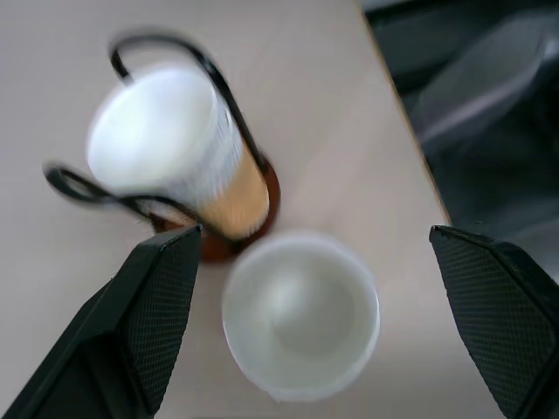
1. Tell me the distance between the camera and point (118, 309). (Unit: centimetres) Format: JSON
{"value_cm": 6}
2. How far off is point (533, 388) from whoever took this picture (centimetres)? Format: JSON
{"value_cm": 6}
3. closest to cam between point (100, 161) and point (368, 177)? Format: JSON
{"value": "point (100, 161)"}
4. Depth ordering question: point (455, 298) in front of point (125, 176) relative to the camera? Format: JSON
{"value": true}
5. Q: distance between point (455, 298) and point (125, 176) (centimetres)? Format: JSON
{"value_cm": 14}
6. Depth of point (532, 343) from the viewer (centimetres)? Format: JSON
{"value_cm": 6}
